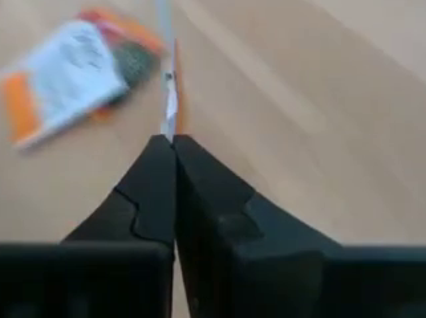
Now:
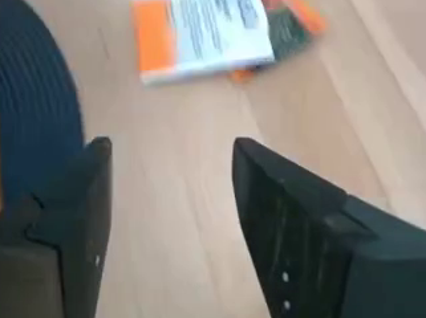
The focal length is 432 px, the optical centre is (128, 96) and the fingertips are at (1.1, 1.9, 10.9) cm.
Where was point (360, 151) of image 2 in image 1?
[228, 141]
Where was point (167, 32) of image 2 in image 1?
[31, 98]
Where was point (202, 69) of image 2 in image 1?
[66, 120]
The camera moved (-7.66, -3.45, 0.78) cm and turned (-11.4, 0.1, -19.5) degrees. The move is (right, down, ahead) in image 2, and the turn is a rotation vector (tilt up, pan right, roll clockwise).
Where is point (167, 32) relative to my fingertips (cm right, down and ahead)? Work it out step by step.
Match in image 1: (31, 98)
Lens distortion: small
Corrected for the turn = (31, 98) rotated by (11.4, -0.1, 19.5) degrees = (47, -21)
Shift in x = 47 − 167 = -120 px
Pixels from centre = 47 − 128 = -81 px
Depth = (focal length × move right − pixels from centre × move ahead) / shift = (432 × (-7.66) − (-81) × 0.78) / (-120) = (-3309.12 − (-63.18)) / (-120) = -3245.94 / (-120) = 27.0 cm
Right of the camera = (x − centre x) × depth / focal length = (167 − 128) × 27.0 / 432 = 2.4 cm
Down from the camera = (y − centre y) × depth / focal length = (32 − 96) × 27.0 / 432 = -4.0 cm
From the fingertips = (right, down, depth) − fingertips = (2.4, -4.0, 27.0) − (1.1, 1.9, 10.9) = (1.3, -5.9, 16.1) cm
Would closing now pinch that exact spot? no
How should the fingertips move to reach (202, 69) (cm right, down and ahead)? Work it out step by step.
Match in image 1: (66, 120)
Lens distortion: small
Corrected for the turn = (66, 120) rotated by (11.4, -0.1, 19.5) degrees = (75, 13)
Shift in x = 75 − 202 = -127 px
Pixels from centre = 75 − 128 = -53 px
Depth = (focal length × move right − pixels from centre × move ahead) / shift = (432 × (-7.66) − (-53) × 0.78) / (-127) = (-3309.12 − (-41.34)) / (-127) = -3267.78 / (-127) = 25.7 cm
Right of the camera = (x − centre x) × depth / focal length = (202 − 128) × 25.7 / 432 = 4.4 cm
Down from the camera = (y − centre y) × depth / focal length = (69 − 96) × 25.7 / 432 = -1.6 cm
From the fingertips = (right, down, depth) − fingertips = (4.4, -1.6, 25.7) − (1.1, 1.9, 10.9) = (3.3, -3.5, 14.8) cm
Would closing now pinch that exact spot? no
